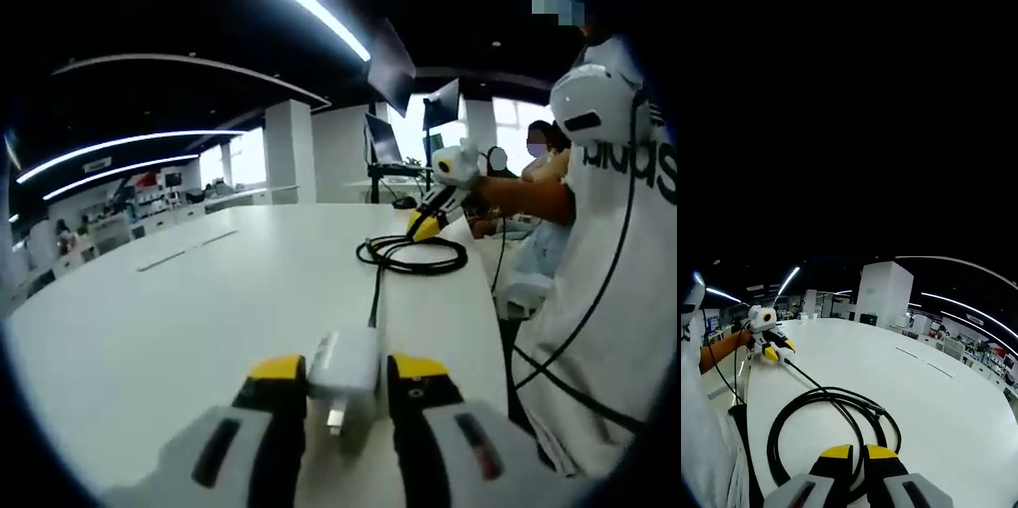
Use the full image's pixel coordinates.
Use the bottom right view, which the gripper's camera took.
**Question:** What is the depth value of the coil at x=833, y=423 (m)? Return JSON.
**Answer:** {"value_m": 0.159}

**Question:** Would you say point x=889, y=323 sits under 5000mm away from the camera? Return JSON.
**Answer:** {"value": true}

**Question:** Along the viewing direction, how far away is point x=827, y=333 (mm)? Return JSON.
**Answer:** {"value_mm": 696}

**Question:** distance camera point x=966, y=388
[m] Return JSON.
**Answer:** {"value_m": 0.312}

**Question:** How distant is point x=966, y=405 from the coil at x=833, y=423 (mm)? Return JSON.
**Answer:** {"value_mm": 333}

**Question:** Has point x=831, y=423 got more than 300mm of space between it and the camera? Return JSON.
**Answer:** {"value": false}

